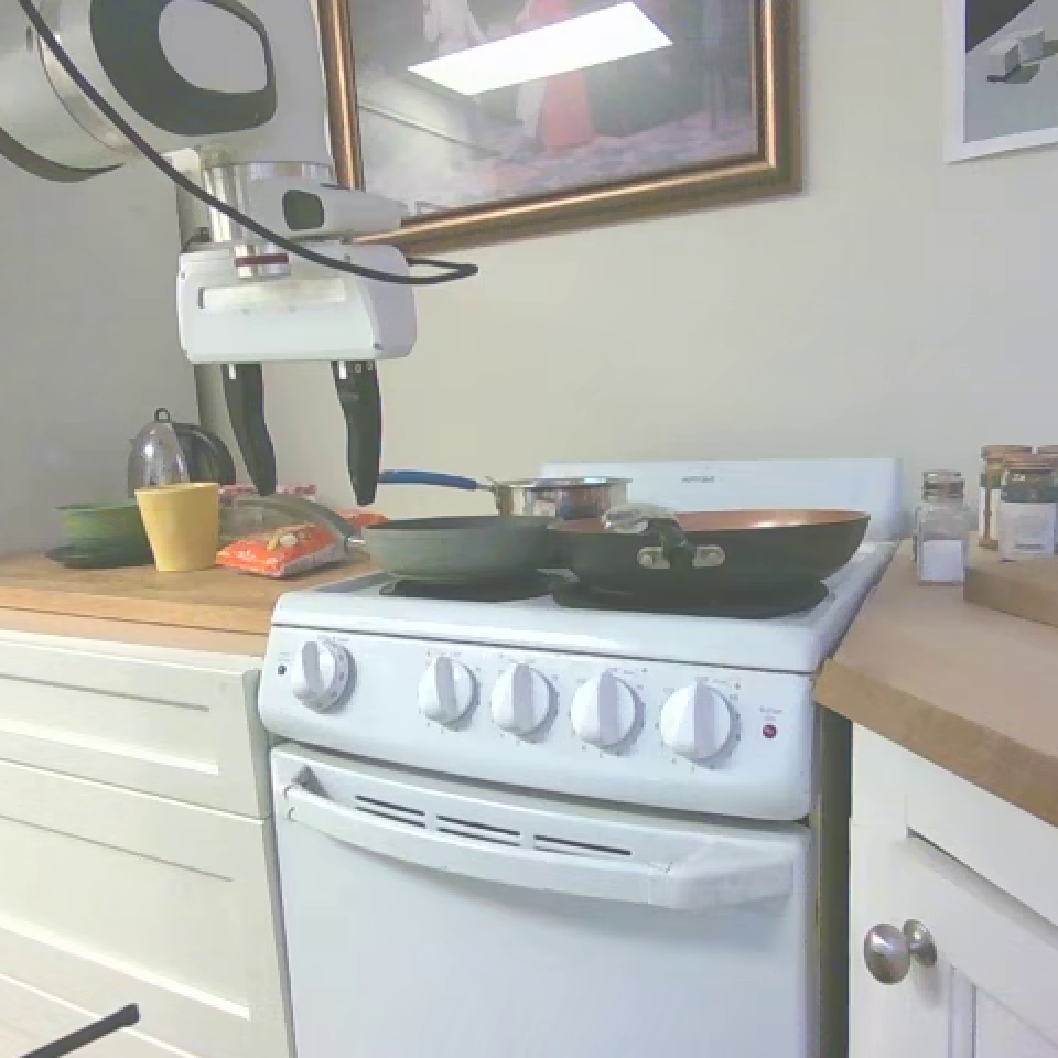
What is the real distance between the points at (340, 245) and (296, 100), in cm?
9.9
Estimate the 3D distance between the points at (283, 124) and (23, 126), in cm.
14.5
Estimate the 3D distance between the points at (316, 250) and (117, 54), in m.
0.143
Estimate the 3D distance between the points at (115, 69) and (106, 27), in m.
0.019
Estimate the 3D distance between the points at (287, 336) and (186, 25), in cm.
18.8
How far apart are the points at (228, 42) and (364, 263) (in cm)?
13.5
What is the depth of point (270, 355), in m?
0.605
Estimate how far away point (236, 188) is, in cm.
54.9
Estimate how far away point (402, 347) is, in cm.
56.7
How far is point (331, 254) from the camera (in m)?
0.545
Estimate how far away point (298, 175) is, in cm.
55.4
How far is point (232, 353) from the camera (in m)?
0.623
